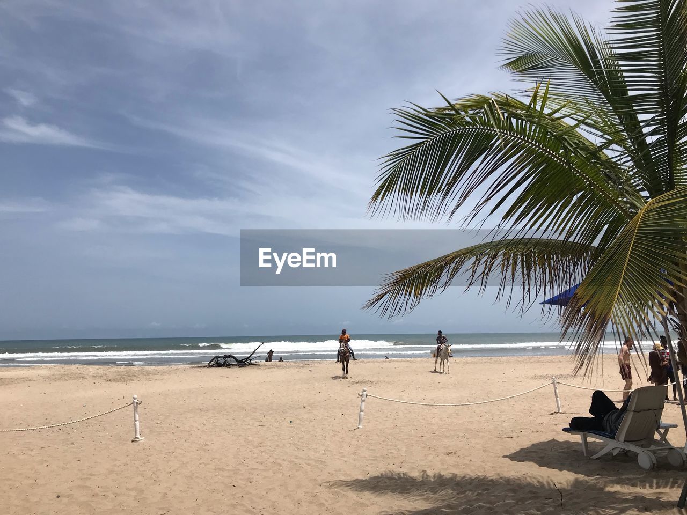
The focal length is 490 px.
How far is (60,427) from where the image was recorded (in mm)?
10656

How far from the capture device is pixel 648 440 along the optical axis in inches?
253

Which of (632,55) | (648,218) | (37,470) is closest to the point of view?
(648,218)

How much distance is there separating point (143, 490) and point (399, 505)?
3.38m

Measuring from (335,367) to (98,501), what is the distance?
18770 mm

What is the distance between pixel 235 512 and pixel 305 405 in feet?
22.7

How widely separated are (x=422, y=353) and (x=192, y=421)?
40394mm

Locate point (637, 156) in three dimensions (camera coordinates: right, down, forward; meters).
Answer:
(2.53, -0.87, 4.25)

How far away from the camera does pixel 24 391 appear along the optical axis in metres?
17.5

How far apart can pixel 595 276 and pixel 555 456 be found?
5056 mm

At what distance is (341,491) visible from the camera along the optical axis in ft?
20.1

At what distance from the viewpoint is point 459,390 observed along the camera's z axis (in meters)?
14.9

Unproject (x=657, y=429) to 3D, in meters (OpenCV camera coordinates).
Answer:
(4.19, 2.30, 6.57)

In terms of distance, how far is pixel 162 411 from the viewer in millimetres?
12016

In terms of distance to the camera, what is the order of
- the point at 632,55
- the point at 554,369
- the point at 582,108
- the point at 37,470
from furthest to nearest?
the point at 554,369 > the point at 37,470 > the point at 582,108 > the point at 632,55

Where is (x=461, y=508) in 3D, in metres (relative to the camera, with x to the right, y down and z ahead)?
(1.24, 2.65, 5.21)

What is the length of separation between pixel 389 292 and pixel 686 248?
2.92 meters

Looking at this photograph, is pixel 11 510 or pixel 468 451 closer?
pixel 11 510

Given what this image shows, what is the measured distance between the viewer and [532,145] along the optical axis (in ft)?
13.3

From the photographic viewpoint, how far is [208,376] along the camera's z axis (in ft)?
70.3

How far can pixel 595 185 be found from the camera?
4195 millimetres

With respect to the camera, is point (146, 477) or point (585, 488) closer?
point (585, 488)

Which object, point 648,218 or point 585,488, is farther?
point 585,488
